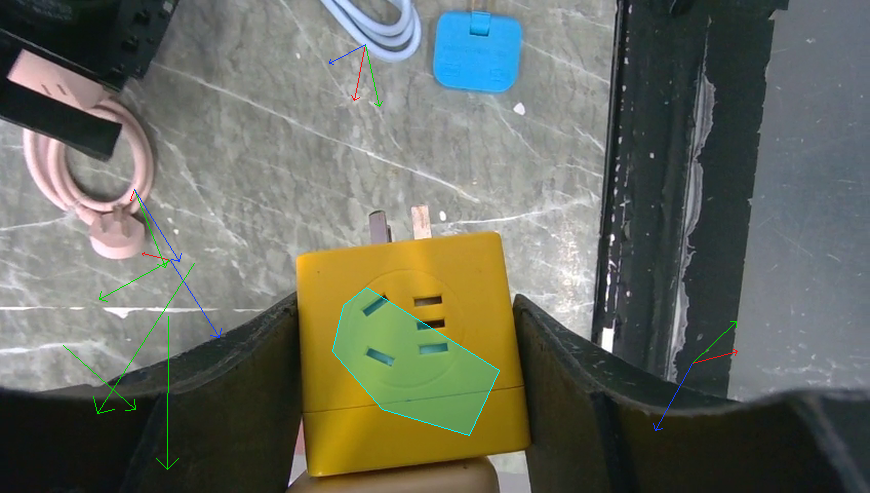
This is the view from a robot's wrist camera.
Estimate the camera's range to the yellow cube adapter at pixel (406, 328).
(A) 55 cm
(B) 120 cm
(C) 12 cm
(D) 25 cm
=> (C) 12 cm
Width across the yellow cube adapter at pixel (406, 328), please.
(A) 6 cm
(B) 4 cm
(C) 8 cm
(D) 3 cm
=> (A) 6 cm
